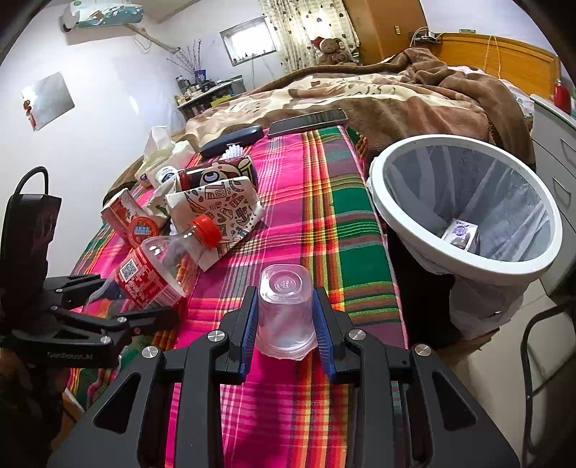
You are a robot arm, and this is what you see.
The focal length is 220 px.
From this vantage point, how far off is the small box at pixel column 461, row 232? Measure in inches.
The depth is 9.5 in.
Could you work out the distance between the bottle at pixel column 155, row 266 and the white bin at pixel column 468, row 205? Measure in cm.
Looks like 41.1 cm.
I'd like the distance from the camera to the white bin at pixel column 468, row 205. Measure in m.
0.258 m or so.
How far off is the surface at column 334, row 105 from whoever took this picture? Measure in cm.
Maybe 55.7 cm.
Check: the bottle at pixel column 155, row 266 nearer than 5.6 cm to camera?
no
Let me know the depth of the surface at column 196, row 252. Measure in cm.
17.7 cm from the camera.
